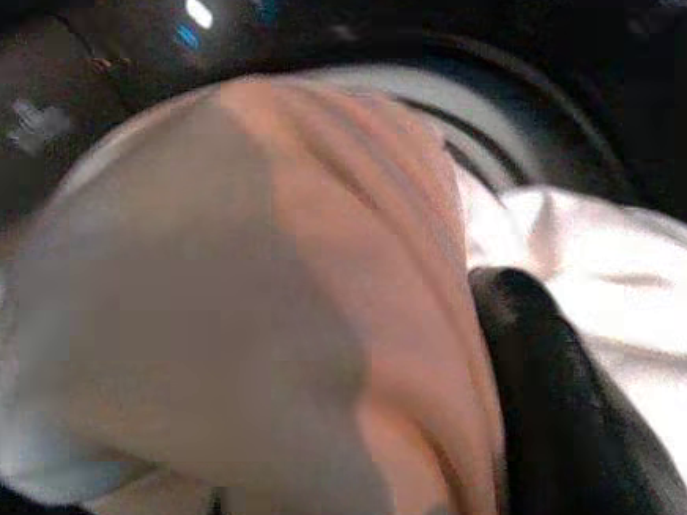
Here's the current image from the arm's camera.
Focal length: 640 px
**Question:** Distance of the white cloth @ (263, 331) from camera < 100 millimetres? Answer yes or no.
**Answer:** yes

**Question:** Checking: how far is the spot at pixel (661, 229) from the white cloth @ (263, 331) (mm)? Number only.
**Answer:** 102

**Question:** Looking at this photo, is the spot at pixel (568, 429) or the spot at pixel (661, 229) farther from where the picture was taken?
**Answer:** spot at pixel (661, 229)

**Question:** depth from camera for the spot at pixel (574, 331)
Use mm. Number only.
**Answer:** 77

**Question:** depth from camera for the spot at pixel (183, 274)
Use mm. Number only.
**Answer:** 65

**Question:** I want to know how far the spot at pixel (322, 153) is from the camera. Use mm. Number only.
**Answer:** 76

